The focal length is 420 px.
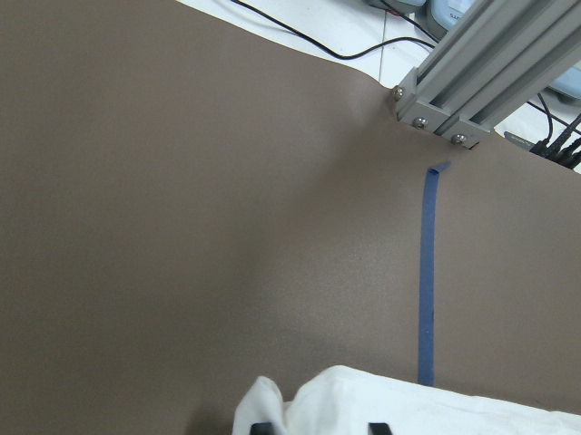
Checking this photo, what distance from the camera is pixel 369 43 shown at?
0.496 metres

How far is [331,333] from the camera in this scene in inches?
8.56

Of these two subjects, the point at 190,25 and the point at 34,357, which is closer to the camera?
the point at 34,357

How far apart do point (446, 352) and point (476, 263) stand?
67 millimetres

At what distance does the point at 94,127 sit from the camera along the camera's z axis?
0.220 metres

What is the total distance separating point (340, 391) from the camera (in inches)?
7.41

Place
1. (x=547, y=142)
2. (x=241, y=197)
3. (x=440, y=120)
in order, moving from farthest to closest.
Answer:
(x=547, y=142), (x=440, y=120), (x=241, y=197)

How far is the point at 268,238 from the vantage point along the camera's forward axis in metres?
0.227

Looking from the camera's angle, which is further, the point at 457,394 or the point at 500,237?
the point at 500,237

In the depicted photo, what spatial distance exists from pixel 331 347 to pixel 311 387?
0.030 m

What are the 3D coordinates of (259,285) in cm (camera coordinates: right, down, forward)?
(-1.6, 3.3, 21.5)

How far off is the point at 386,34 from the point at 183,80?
0.348 metres

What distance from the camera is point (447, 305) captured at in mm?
250

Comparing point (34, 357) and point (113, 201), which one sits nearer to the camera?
point (34, 357)

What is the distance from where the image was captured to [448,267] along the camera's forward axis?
26.2cm

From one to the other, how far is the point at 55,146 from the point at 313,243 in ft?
0.462

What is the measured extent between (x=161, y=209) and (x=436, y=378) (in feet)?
0.560

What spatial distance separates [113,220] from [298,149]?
11.5cm

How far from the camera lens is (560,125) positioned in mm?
513

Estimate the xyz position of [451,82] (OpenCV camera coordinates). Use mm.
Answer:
(101, -87, 264)

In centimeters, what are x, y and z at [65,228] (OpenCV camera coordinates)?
(-10.4, 0.4, 19.4)

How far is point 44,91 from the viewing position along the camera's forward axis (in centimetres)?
21.9

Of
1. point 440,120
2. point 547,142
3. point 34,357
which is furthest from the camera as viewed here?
point 547,142
